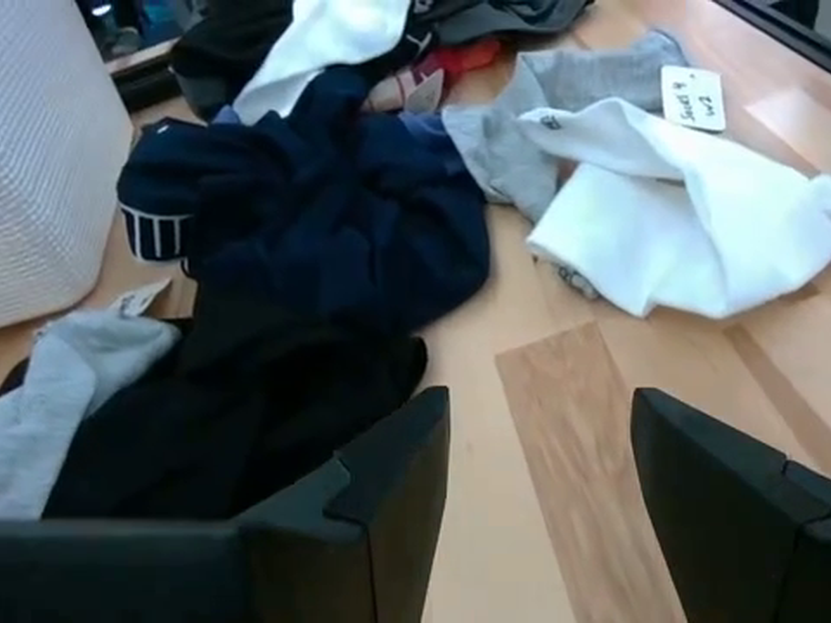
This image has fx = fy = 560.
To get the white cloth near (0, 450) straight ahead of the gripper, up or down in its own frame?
Move the gripper down.
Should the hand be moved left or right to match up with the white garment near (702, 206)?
My answer: right.
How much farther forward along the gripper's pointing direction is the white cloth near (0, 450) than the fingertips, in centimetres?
The white cloth near (0, 450) is 6.9 centimetres ahead.
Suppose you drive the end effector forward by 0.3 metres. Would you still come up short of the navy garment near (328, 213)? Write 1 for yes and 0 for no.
0
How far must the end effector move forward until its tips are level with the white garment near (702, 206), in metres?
Around 0.119 metres to go.
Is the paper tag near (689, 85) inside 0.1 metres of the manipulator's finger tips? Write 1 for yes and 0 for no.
0
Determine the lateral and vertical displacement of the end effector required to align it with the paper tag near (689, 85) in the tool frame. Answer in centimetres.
Move the gripper 10.2 centimetres right and 7.1 centimetres up.
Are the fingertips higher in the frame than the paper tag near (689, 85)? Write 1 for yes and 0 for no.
0.
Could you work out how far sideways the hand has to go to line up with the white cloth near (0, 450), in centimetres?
Close to 18.2 centimetres left.
